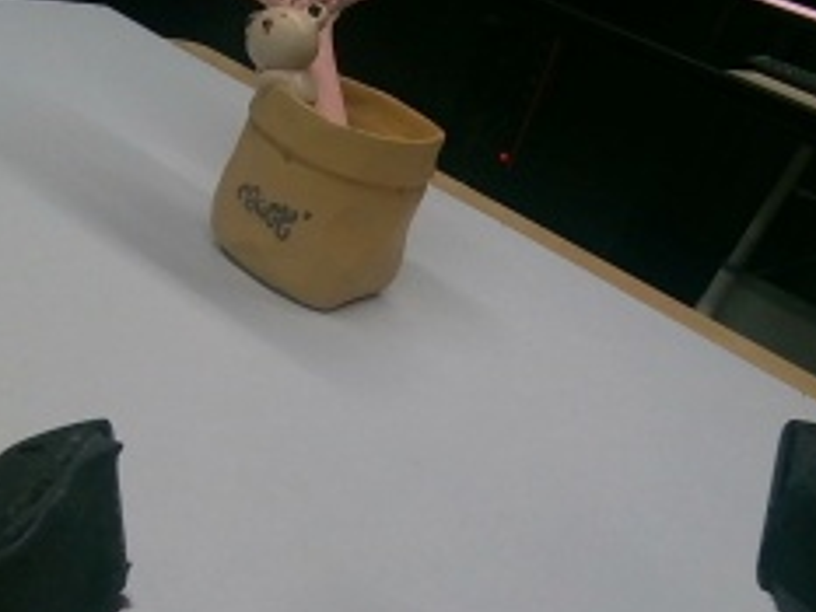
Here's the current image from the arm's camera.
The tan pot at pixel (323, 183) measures 7.8 cm across.
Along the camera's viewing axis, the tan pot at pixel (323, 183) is 29.0 cm out.
